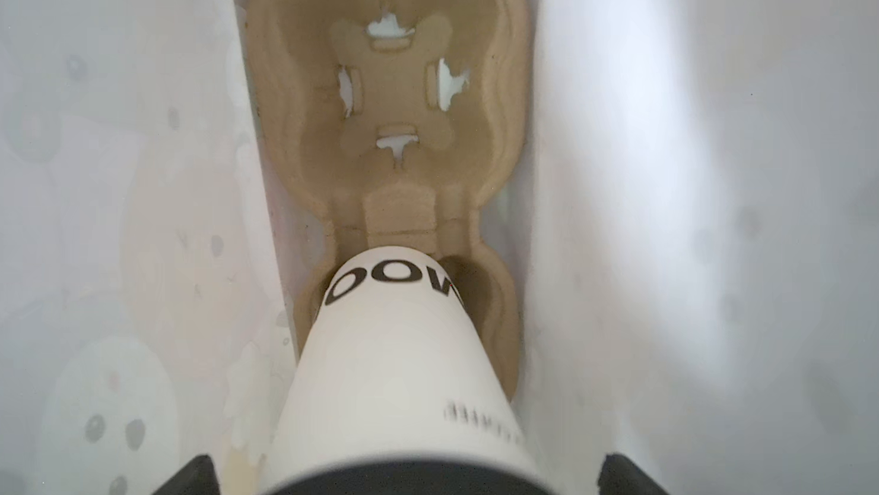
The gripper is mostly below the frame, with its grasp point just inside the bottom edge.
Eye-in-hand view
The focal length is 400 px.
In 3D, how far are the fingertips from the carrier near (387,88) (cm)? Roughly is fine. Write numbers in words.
Fifteen centimetres.

